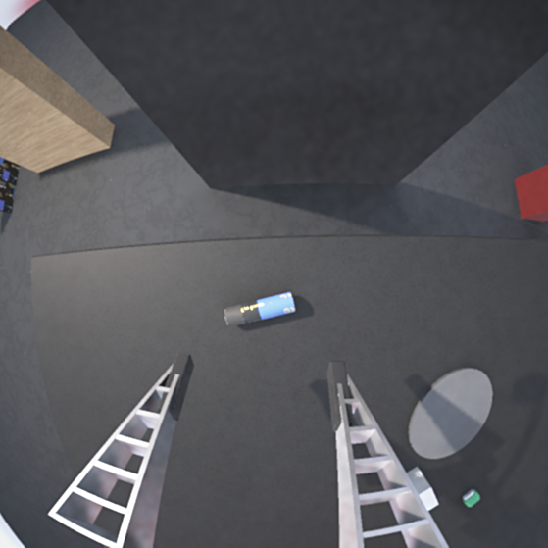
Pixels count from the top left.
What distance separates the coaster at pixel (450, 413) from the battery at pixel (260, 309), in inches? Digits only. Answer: 8
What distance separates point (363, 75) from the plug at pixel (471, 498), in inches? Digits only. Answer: 27
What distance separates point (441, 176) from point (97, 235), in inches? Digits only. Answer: 63
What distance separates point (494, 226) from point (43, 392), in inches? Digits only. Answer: 104
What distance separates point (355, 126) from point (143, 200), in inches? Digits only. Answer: 36
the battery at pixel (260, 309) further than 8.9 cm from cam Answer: yep
